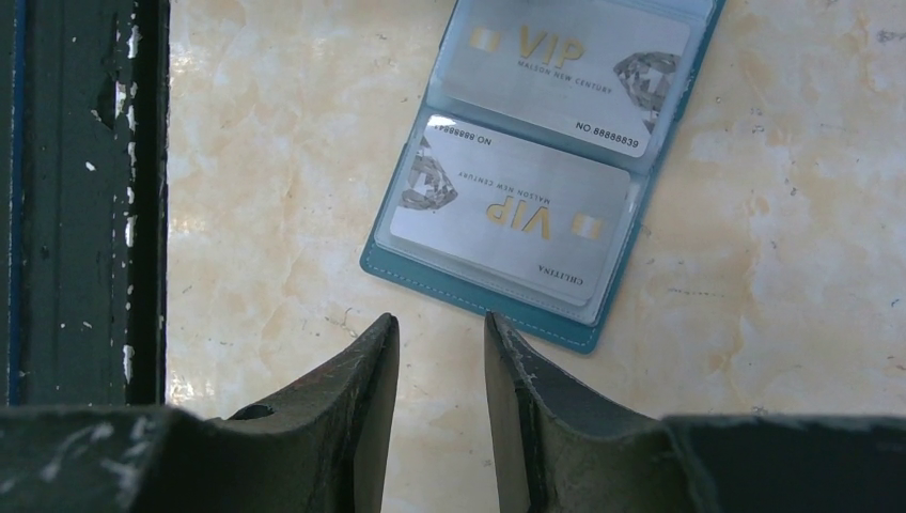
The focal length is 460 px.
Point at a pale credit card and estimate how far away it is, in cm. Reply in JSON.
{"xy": [511, 205], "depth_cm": 18.5}
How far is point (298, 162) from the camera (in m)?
0.212
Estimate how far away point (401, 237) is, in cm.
19.0
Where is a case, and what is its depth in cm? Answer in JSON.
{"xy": [504, 232], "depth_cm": 18.5}
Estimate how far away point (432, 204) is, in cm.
18.9
